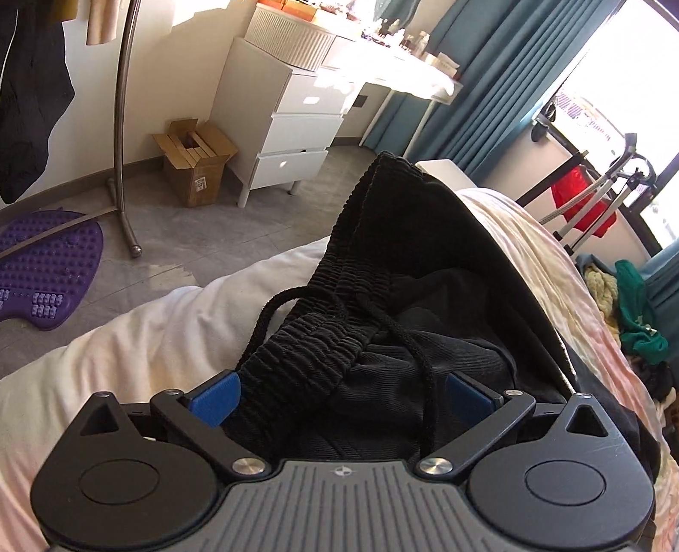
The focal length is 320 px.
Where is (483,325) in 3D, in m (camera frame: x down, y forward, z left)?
(0.053, 0.330, -0.161)

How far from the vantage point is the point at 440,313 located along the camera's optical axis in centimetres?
29.9

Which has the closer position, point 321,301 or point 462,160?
point 321,301

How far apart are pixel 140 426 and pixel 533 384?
367 millimetres

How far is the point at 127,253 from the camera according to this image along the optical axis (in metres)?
0.96

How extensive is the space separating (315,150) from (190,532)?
1358 millimetres

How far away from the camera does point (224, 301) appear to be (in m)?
0.28

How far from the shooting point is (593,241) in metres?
1.44

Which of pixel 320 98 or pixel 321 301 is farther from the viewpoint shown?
pixel 320 98

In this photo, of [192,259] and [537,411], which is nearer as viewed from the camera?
[537,411]

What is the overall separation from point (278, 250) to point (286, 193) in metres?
0.38

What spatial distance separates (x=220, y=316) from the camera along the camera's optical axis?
26.0 centimetres

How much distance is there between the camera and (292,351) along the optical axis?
0.20 meters

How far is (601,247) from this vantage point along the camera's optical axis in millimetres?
1416

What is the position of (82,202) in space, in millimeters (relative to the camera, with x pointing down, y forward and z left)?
(-320, 970, 1049)

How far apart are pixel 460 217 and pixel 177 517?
33.4 centimetres

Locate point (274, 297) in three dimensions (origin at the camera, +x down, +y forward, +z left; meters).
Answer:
(0.018, 0.270, 0.056)

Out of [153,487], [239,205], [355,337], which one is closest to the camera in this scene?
[153,487]

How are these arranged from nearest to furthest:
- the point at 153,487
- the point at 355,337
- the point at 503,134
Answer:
1. the point at 153,487
2. the point at 355,337
3. the point at 503,134

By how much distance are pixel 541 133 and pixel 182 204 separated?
1.90m

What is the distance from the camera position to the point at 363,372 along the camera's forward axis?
19.7cm

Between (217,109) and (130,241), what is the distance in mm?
668

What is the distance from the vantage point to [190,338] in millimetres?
237
